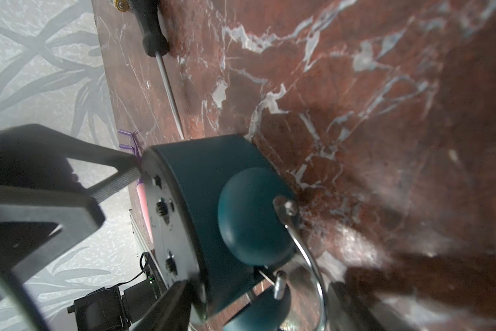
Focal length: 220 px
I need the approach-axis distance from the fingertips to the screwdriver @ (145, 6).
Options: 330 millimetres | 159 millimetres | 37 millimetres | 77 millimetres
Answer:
159 millimetres
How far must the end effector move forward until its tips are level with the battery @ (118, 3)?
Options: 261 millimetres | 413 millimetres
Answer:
261 millimetres
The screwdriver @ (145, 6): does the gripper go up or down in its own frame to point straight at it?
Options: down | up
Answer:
up
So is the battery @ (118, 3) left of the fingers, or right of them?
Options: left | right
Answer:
left
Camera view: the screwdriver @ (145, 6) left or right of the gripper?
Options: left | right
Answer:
left
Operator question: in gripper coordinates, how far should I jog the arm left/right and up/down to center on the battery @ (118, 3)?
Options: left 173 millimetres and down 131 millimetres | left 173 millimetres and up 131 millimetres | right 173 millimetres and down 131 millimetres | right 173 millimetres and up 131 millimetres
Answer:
left 173 millimetres and up 131 millimetres
